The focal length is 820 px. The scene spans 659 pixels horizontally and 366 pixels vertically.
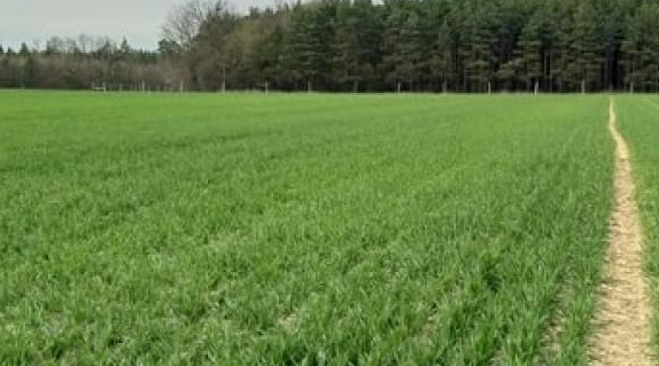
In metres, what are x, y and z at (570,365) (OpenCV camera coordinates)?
(1.70, 1.29, 5.62)

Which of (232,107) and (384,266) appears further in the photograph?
(232,107)

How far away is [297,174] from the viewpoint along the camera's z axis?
18282 mm

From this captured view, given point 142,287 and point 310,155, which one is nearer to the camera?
point 142,287

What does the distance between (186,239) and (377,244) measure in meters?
2.38

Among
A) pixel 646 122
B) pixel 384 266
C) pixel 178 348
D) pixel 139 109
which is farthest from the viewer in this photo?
pixel 139 109

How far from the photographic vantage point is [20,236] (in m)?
10.6

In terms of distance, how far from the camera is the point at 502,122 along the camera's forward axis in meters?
39.6

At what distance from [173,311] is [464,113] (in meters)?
45.3

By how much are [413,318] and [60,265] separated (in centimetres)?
407

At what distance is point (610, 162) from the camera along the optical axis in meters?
21.2

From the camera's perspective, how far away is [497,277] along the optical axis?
833 centimetres

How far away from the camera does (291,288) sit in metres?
7.86

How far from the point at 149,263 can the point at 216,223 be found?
108 inches

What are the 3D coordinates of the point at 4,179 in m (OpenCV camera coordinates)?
(-6.37, -0.05, 16.93)

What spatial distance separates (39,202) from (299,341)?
28.9 ft

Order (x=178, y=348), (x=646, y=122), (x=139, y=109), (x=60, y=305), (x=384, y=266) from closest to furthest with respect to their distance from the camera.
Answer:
(x=178, y=348) → (x=60, y=305) → (x=384, y=266) → (x=646, y=122) → (x=139, y=109)

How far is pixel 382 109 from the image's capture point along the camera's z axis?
5617 cm

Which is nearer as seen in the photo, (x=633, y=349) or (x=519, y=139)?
(x=633, y=349)

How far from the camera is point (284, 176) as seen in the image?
59.1 feet

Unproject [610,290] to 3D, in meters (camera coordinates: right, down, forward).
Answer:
(2.89, 1.11, 8.17)

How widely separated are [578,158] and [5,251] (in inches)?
618

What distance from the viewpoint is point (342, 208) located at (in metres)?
13.1
